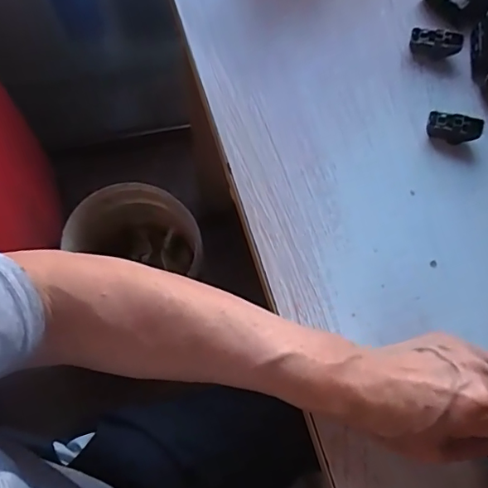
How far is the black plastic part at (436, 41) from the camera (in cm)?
45.4
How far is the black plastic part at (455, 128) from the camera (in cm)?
43.5
